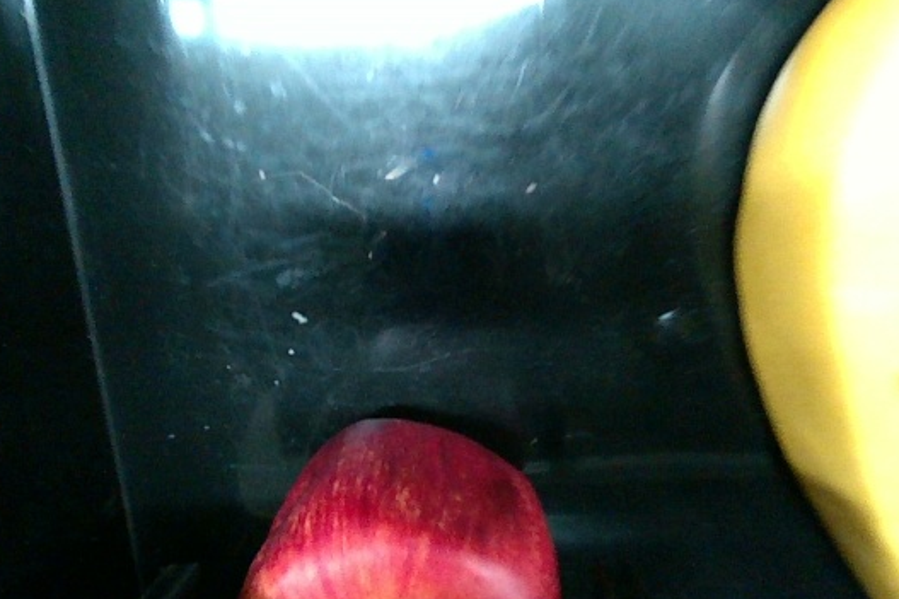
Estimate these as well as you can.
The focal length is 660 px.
For the apple located at column 398, row 584 versus the banana located at column 864, row 338 in the camera frame, the vertical direction is down.
from the camera's view, the banana located at column 864, row 338 is, relative to the apple located at column 398, row 584, on the right.
